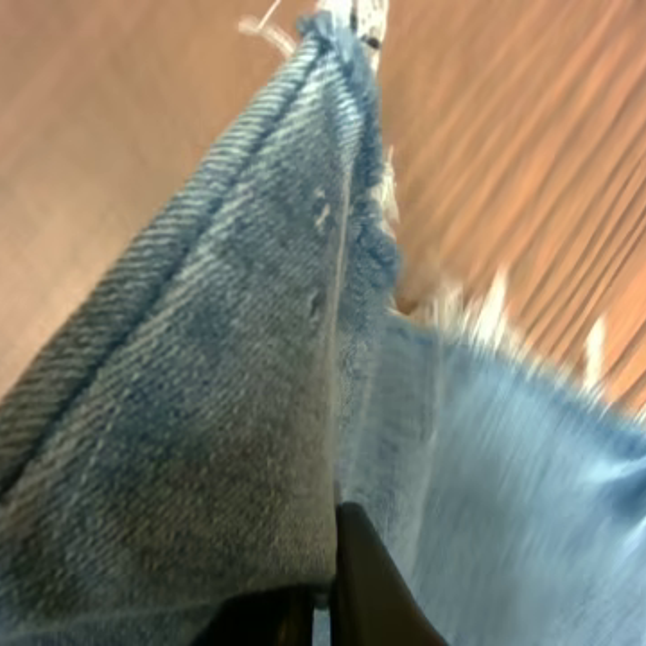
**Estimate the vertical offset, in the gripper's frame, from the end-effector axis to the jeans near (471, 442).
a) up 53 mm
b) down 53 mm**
b)

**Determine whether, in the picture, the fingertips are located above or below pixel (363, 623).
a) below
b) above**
b)

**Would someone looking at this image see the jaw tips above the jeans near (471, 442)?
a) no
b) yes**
a)

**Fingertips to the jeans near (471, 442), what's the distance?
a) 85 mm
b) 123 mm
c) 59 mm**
b)

